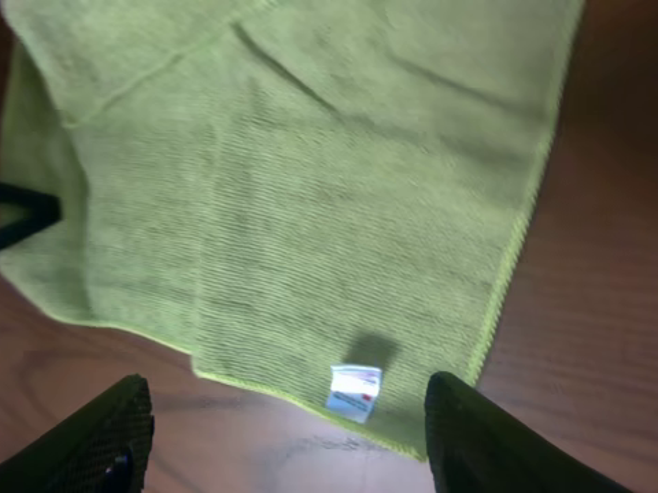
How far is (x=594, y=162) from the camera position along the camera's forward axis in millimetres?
169

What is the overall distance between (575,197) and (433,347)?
79mm

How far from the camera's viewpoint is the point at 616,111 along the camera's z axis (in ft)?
0.541

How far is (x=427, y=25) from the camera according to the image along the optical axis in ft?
0.603

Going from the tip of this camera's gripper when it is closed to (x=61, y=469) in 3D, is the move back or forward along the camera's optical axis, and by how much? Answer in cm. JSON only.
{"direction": "back", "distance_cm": 3.4}

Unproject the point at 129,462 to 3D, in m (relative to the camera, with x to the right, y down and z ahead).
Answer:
(-0.039, 0.042, 0.083)

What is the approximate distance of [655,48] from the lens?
159mm

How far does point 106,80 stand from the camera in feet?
0.822

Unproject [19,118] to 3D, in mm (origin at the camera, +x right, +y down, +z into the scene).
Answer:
(-212, -88, 283)

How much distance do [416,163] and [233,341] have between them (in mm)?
129

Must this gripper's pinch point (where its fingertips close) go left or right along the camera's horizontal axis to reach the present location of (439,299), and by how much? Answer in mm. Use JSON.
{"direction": "right", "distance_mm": 56}

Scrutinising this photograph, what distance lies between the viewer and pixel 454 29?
0.180 m

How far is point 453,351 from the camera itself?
0.193 meters

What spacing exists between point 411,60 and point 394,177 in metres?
0.048

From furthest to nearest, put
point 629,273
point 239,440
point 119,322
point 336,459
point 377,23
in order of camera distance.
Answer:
point 119,322 → point 239,440 → point 336,459 → point 377,23 → point 629,273

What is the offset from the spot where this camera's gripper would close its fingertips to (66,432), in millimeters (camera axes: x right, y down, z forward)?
(-32, -5, -27)

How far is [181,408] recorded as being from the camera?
25.2 centimetres

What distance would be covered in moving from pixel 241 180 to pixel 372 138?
2.72 inches

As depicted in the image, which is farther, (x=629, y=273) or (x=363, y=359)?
(x=363, y=359)

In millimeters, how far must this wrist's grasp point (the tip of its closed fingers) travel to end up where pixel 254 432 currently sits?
157

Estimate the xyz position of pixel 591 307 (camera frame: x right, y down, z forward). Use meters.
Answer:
(0.096, 0.022, 0.173)

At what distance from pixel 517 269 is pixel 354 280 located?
67mm

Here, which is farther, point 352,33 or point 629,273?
point 352,33

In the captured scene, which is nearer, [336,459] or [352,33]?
[352,33]

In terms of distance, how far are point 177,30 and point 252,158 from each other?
84mm

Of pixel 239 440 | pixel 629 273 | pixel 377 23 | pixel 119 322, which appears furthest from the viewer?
pixel 119 322

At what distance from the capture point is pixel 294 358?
22.1 centimetres
